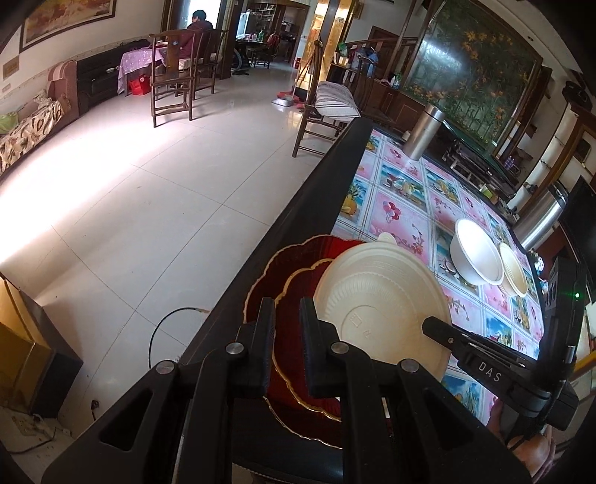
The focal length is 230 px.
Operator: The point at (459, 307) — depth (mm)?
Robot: Looks like 285 millimetres.
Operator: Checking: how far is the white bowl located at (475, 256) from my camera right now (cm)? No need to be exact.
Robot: Somewhere near 35 centimetres.
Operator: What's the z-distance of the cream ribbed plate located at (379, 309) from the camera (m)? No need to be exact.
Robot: 0.18 metres.
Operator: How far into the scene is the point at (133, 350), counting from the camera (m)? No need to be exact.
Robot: About 0.74 metres from the camera.
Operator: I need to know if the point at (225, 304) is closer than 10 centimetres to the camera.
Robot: no
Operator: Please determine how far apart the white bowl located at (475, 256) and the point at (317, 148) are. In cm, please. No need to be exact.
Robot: It comes to 190 centimetres.
